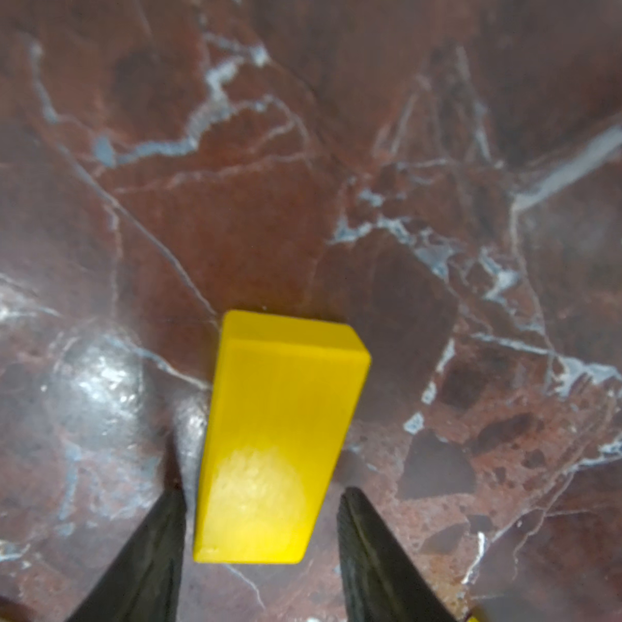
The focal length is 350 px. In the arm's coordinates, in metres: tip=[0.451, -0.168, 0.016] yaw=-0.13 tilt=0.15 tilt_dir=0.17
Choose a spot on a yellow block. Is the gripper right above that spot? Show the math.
Yellow block: pixel (290, 366)
Spot straight below the gripper: (263, 507)
Offset right in the image ≈ 0.004 m
Offset up in the image ≈ 0.049 m
Image right, in the arm's axes = (cos(yaw), sin(yaw)) = (cos(-0.13), sin(-0.13)) = (0.992, -0.130)
Image up, in the arm's axes = (-sin(yaw), cos(yaw)) = (0.130, 0.992)
Move = offset right · image right + offset up · image up = 0.004 · (0.992, -0.130) + 0.049 · (0.130, 0.992) = (0.010, 0.048) m
Goal = tip + move = (0.451, -0.168) + (0.010, 0.048) = (0.461, -0.120) m
Length of the move = √(0.010² + 0.048²) = 0.049 m
Lined up (within 0.02 m)? 0.049 ≥ 0.02, so no
